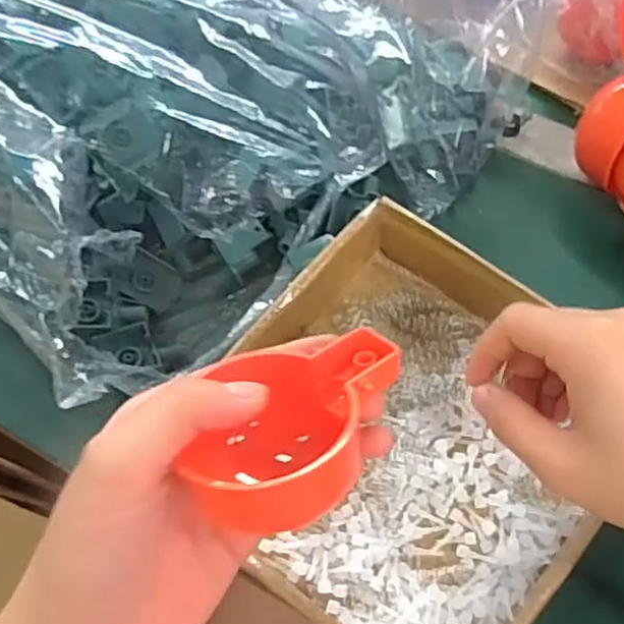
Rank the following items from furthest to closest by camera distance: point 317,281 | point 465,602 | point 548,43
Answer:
1. point 548,43
2. point 317,281
3. point 465,602

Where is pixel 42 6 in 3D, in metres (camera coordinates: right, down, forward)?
(-0.129, -0.145, 0.394)

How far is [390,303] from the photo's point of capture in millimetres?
364

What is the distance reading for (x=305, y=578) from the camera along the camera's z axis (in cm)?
30.1

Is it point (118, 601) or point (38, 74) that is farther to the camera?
point (38, 74)

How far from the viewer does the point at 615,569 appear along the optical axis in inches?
11.48

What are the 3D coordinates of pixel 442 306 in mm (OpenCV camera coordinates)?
(72, 0, 354)

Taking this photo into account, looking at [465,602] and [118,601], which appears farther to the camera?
[465,602]

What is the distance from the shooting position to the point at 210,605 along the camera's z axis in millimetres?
231

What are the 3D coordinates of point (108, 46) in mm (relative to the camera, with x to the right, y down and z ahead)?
(-96, -126, 384)

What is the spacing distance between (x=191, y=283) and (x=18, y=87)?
0.12 metres

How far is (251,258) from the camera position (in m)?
0.40

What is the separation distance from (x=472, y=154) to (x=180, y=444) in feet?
0.95

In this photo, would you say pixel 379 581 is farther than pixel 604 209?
No

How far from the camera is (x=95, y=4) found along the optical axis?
1.321ft

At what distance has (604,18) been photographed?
417mm

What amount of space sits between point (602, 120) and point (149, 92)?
0.25m

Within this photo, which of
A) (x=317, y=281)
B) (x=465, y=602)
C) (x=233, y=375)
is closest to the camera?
(x=233, y=375)

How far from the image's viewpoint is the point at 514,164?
42.6 cm

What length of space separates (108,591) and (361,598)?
137 mm

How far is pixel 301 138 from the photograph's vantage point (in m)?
0.40

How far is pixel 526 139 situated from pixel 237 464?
0.31m

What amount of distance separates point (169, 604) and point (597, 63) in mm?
401
